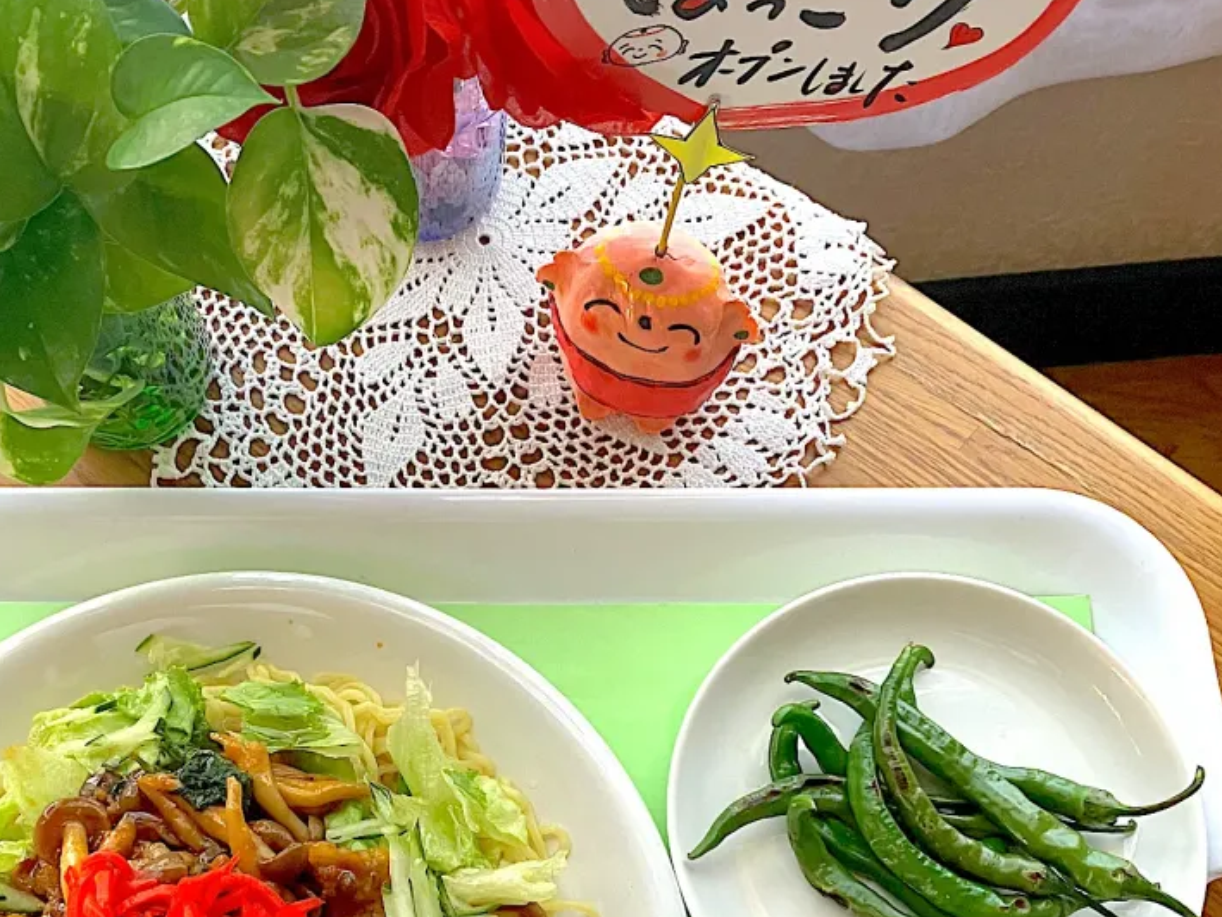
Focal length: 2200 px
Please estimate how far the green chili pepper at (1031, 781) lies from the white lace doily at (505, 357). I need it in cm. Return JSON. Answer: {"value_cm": 21}
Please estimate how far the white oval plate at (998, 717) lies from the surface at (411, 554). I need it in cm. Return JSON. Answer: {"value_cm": 18}
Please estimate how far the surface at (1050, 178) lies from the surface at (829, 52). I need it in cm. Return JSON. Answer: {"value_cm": 40}
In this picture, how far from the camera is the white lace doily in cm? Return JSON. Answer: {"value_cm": 70}
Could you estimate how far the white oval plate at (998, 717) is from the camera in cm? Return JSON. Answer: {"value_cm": 64}
